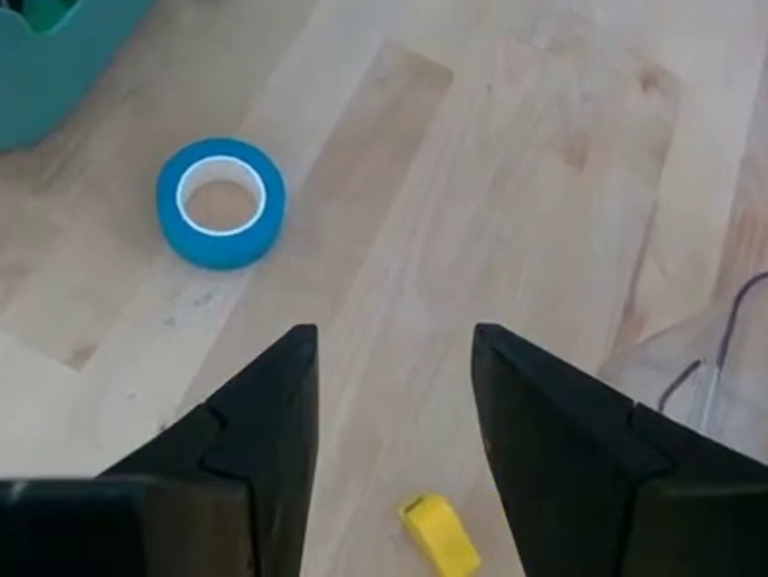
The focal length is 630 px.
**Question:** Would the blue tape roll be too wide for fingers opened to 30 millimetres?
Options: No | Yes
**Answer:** Yes

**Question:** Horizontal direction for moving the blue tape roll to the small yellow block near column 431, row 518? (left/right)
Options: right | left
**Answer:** right

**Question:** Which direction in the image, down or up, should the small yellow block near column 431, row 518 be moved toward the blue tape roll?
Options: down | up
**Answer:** up

